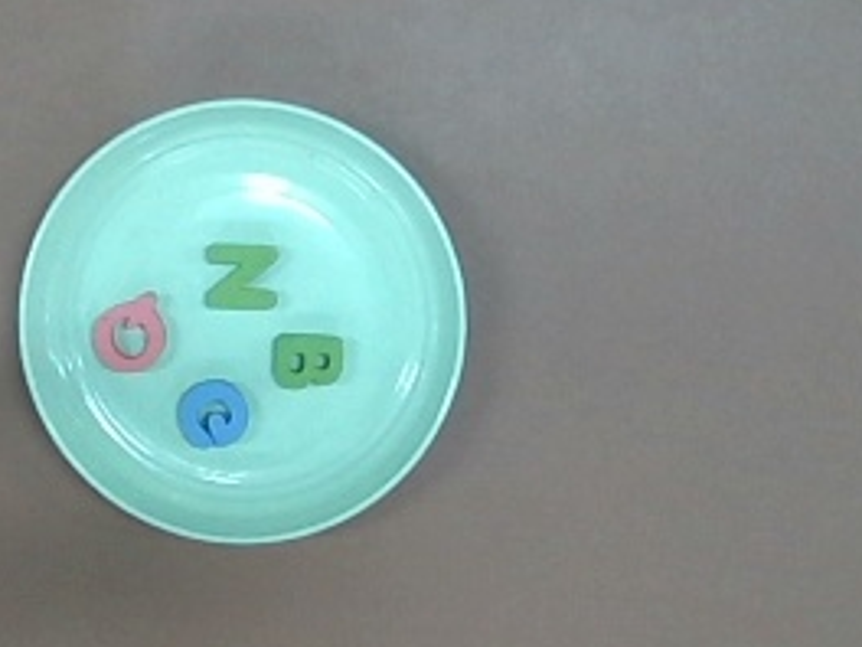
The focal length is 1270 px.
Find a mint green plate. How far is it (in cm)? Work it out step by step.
Pixel: (239, 289)
Edges: (21, 321), (465, 321)
Span in the image = 465 − 21 = 444 px
True span ≈ 19.7 cm
Depth = focal length × true span / span in the image = 1270 × 19.7 / 444 = 56.3 cm
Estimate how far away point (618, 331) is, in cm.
58.3
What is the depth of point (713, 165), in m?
0.571
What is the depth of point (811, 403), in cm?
58.6
